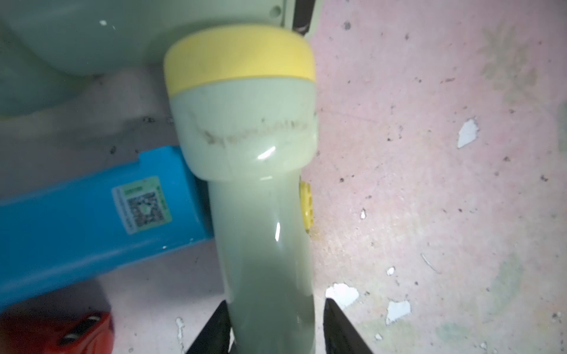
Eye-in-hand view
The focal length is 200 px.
1. To get the tool pointing straight at the blue flashlight at (76, 221), which way do I go and by how much?
Options: 7 centimeters left, 5 centimeters down | 7 centimeters right, 5 centimeters up | 7 centimeters left, 5 centimeters up | 7 centimeters right, 5 centimeters down
7 centimeters left, 5 centimeters up
